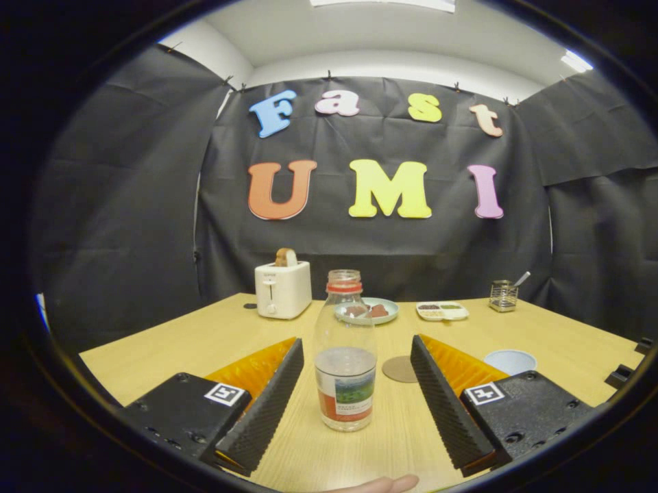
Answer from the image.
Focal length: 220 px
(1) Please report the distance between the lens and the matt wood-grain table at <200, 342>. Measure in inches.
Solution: 15.2 in
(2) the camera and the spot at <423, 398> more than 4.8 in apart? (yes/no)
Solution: yes
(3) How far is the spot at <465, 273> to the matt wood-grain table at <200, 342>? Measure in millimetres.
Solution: 976 mm
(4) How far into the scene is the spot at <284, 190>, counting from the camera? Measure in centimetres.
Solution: 93.7 cm
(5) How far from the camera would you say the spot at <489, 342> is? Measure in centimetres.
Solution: 35.0 cm
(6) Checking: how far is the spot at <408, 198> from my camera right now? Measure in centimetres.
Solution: 87.2 cm
